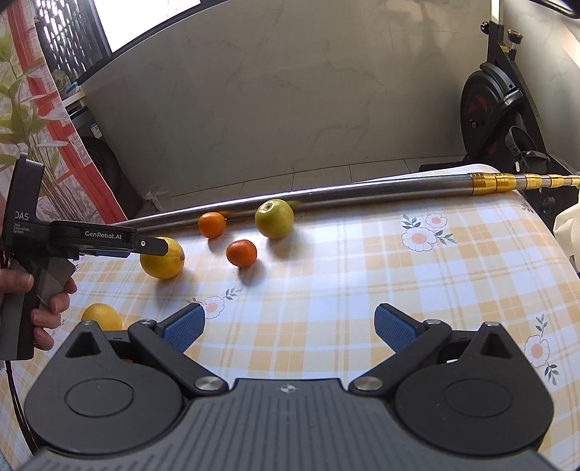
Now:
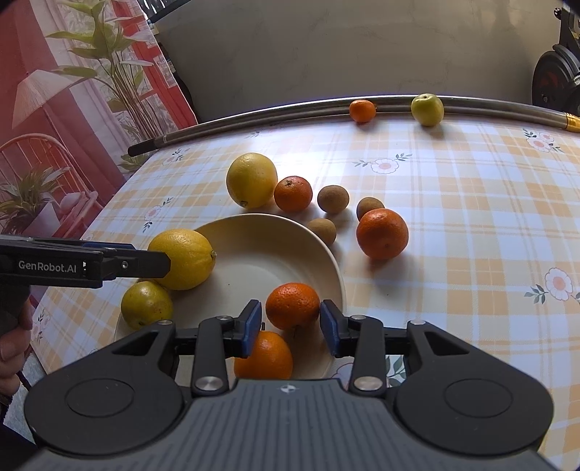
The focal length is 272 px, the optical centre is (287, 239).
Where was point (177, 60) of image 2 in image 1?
[103, 124]
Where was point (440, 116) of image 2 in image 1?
[290, 225]
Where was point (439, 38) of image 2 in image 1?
[357, 77]
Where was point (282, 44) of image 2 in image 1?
[198, 103]
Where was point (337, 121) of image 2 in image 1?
[194, 234]
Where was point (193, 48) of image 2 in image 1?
[117, 111]
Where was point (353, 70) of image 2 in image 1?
[269, 124]
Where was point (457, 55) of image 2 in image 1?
[376, 93]
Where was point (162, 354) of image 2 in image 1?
on the gripper
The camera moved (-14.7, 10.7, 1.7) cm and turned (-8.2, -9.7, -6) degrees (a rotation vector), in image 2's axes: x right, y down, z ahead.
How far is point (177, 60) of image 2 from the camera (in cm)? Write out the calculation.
In image 1: (103, 124)
Lens distortion: too large to triangulate
Depth ≈ 132.1 cm
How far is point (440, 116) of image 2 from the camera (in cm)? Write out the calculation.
In image 1: (290, 225)
Lens distortion: too large to triangulate
Depth ≈ 29.1 cm
